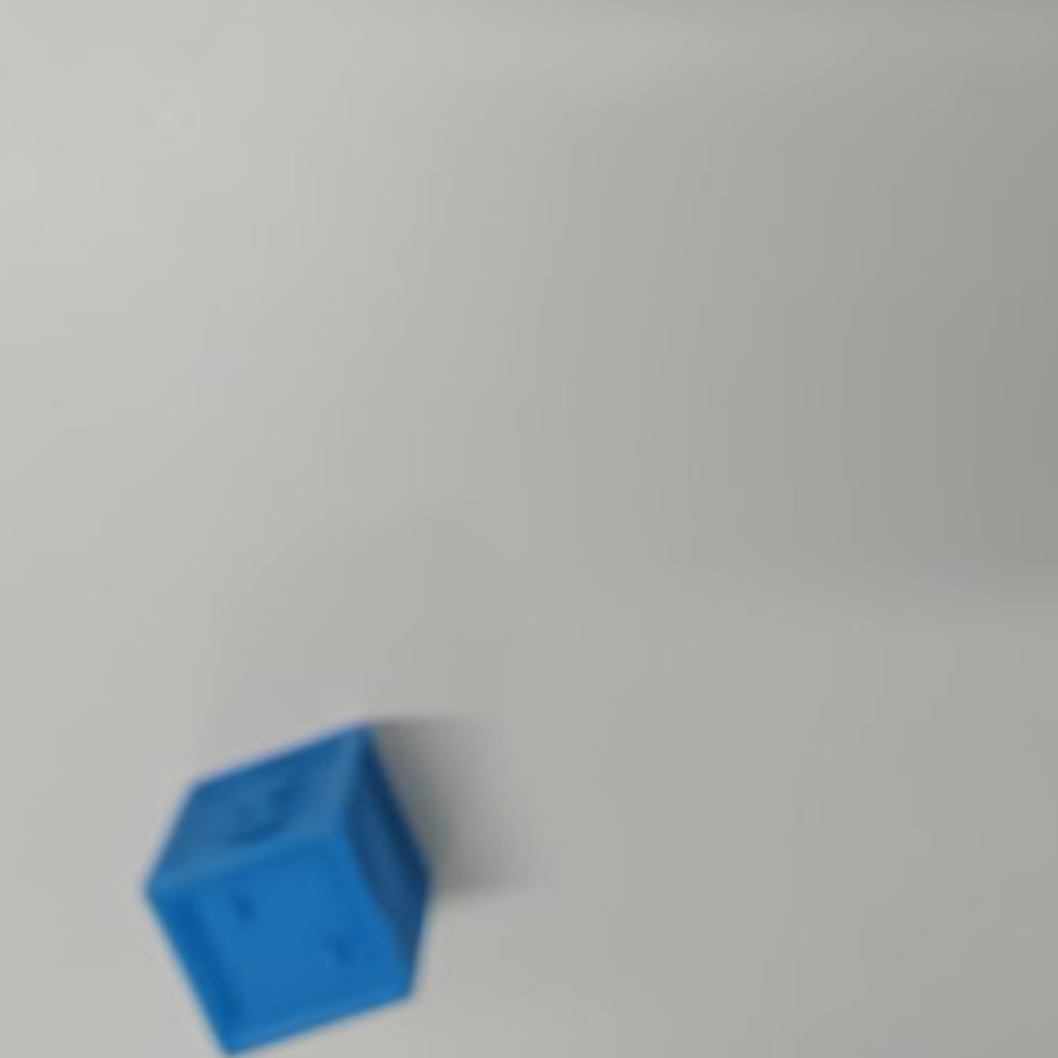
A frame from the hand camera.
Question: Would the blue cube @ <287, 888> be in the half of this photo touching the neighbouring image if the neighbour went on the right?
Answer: No.

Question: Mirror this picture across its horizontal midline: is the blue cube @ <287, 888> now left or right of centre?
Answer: Left.

